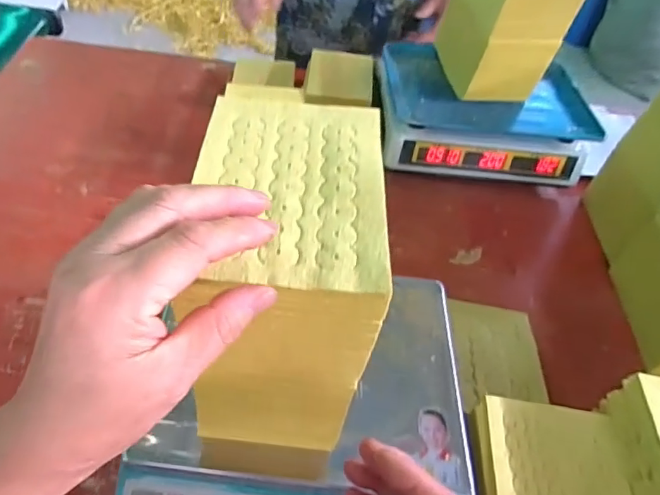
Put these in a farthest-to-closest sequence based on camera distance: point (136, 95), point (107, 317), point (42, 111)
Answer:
point (136, 95) > point (42, 111) > point (107, 317)

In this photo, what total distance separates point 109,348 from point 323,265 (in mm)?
117

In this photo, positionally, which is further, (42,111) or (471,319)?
(42,111)

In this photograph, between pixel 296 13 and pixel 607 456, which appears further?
pixel 296 13

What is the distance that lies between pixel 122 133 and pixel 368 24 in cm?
55.5

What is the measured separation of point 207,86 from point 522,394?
730 mm

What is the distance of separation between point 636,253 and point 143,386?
69.6 cm

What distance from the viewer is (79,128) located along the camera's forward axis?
77.2cm

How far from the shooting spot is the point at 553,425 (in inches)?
18.75

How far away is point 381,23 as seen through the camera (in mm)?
1020

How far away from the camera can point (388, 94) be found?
80.6 centimetres

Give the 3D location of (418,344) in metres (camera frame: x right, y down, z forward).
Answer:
(0.086, 0.096, 0.503)

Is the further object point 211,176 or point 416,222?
point 416,222

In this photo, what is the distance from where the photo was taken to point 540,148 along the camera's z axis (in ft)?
2.668

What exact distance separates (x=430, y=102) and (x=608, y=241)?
33.0 cm

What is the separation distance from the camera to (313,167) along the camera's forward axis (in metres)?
0.310

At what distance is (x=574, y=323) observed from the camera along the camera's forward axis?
2.171ft

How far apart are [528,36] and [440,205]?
0.888 feet

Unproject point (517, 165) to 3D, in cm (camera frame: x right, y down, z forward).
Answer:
(29.2, -13.2, 81.0)

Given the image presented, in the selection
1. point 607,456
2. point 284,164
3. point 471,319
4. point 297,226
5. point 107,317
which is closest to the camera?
point 107,317

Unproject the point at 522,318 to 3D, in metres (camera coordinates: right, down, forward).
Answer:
(0.244, 0.091, 0.665)

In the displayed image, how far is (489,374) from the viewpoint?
1.977 ft

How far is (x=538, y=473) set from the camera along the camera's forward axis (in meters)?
0.443
